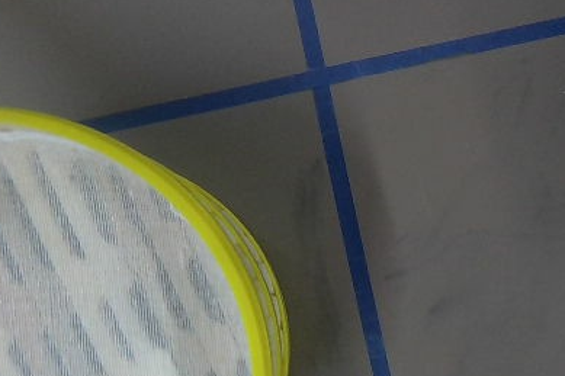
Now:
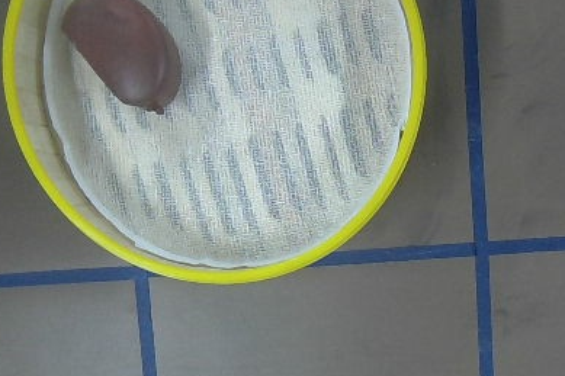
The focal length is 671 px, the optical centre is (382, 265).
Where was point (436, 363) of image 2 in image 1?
out of view
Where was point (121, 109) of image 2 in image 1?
out of view
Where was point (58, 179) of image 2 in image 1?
out of view
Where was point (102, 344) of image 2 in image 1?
out of view
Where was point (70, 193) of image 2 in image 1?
out of view
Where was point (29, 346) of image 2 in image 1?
out of view
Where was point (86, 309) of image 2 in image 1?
out of view
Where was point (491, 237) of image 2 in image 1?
out of view
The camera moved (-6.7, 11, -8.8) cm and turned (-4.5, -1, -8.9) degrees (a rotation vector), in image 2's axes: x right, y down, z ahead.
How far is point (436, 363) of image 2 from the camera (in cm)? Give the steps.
Match in image 1: out of view, so can't triangulate
Estimated depth ≈ 48.8 cm
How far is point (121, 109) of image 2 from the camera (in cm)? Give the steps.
Match in image 1: out of view, so can't triangulate
Estimated depth ≈ 43.7 cm
